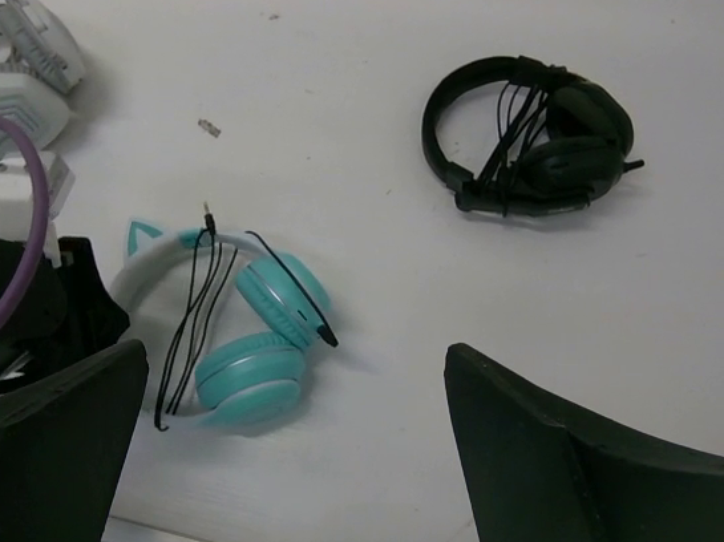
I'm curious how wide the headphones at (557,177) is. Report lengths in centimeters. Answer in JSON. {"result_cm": 18.3}
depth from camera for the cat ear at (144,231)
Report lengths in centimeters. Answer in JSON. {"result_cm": 50.9}
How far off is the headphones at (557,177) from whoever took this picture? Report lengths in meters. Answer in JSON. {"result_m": 0.443}
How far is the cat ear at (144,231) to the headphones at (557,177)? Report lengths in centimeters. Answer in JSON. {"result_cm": 38.2}
